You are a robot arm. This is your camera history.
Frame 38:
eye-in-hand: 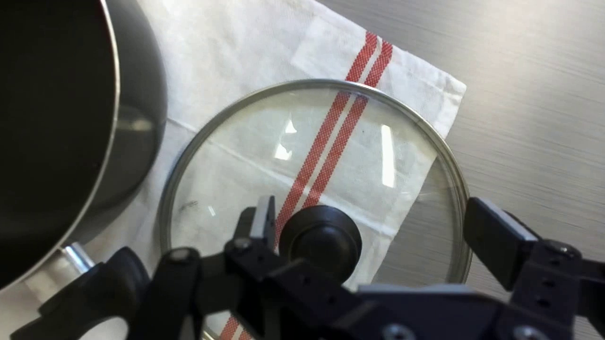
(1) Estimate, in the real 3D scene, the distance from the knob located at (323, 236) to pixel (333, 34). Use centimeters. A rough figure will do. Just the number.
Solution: 15
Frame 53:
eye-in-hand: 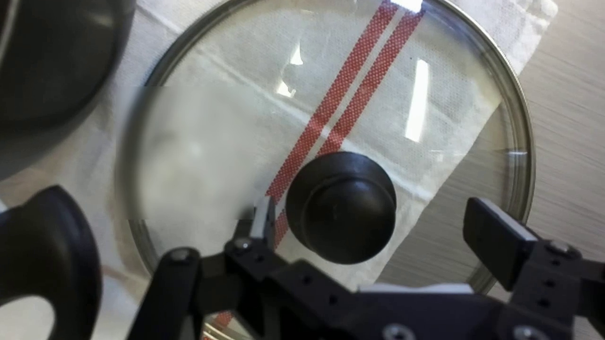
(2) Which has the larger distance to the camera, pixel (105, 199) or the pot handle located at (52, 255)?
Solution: pixel (105, 199)
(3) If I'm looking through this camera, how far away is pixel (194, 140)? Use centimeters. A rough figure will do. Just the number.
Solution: 21
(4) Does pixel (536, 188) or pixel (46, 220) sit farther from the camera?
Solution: pixel (536, 188)
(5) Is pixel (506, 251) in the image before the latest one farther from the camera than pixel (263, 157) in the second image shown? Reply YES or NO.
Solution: NO
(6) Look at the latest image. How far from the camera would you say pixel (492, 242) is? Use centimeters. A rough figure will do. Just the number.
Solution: 14
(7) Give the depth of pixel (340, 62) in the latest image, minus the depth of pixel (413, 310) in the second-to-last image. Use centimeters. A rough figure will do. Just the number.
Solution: 11
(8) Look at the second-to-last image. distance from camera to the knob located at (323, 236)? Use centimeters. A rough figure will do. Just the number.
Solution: 23
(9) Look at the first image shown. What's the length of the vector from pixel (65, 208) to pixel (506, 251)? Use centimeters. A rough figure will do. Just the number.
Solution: 30
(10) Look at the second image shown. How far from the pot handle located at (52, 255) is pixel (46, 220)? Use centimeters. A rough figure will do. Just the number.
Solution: 1
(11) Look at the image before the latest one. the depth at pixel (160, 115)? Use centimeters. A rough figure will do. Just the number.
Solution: 25
